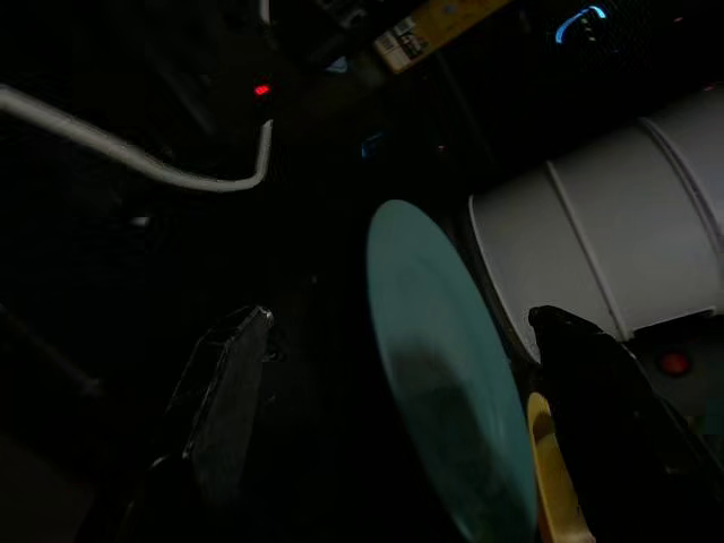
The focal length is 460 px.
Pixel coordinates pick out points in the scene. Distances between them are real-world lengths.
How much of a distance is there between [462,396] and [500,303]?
22.5 cm

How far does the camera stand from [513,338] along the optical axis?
503 mm

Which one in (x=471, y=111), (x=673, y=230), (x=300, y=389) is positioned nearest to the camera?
(x=300, y=389)

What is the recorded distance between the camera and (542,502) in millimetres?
313

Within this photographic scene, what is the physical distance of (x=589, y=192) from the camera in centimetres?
45.2

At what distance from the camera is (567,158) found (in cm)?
49.9

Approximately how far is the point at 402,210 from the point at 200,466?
0.783ft

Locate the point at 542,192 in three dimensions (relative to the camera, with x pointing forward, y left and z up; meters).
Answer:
(0.483, -0.186, 0.078)

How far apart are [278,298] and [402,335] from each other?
0.266 ft

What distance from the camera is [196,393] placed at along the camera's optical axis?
2.95 inches

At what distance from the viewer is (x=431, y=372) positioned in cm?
25.9

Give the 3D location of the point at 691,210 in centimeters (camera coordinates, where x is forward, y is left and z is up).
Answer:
(40.5, -29.0, 5.0)

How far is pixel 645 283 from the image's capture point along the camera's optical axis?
43.1 cm

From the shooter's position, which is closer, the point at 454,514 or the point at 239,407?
the point at 239,407

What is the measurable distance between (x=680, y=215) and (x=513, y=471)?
28.8 centimetres

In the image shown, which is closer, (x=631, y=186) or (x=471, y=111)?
(x=631, y=186)

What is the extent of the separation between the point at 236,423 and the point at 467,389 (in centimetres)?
23.7

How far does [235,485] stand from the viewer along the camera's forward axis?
8.0 centimetres

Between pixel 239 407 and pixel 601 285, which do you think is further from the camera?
pixel 601 285

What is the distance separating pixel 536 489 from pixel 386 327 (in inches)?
7.25

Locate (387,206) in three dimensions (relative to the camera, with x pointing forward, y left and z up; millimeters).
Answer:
(265, -13, 35)

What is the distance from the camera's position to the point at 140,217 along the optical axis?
14.0 cm

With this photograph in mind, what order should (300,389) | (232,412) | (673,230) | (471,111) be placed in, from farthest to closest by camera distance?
(471,111) > (673,230) > (300,389) > (232,412)
